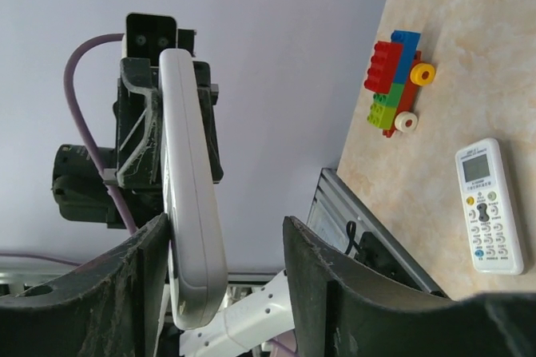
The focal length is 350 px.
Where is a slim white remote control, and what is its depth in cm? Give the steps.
Position in the image: (486, 197)
Opposite edges: (476, 142), (500, 273)
Size in pixels = sqrt((500 - 476)^2 + (273 - 142)^2) = 133 px
Real size: about 12.8 cm
Distance from the camera = focal length * real size / size in pixels = 350 * 12.8 / 133 = 33.7 cm
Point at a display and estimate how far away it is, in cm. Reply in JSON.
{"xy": [474, 167], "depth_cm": 35.1}
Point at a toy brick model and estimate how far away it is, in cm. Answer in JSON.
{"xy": [399, 73], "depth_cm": 44.9}
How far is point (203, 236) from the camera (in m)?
0.120
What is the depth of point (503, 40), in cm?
35.2
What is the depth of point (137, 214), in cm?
33.1
